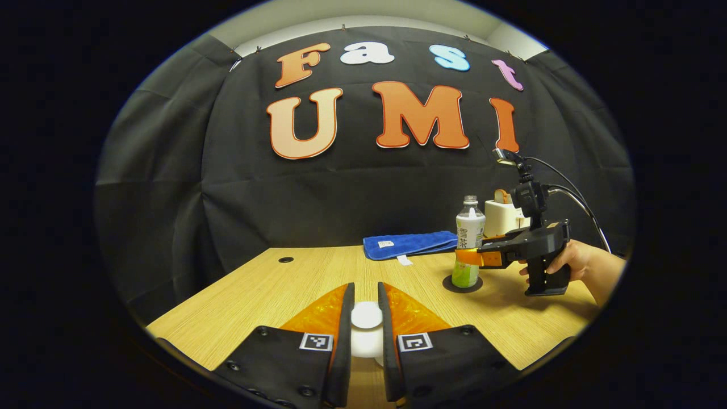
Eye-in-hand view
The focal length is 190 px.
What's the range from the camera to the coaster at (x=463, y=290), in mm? 316
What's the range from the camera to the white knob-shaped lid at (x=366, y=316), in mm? 100
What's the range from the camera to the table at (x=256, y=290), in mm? 348
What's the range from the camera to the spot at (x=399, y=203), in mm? 663
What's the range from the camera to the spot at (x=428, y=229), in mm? 674
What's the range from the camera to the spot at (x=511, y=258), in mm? 199
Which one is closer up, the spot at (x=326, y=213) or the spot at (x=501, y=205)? spot at (x=501, y=205)
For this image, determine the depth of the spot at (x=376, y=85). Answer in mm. 549
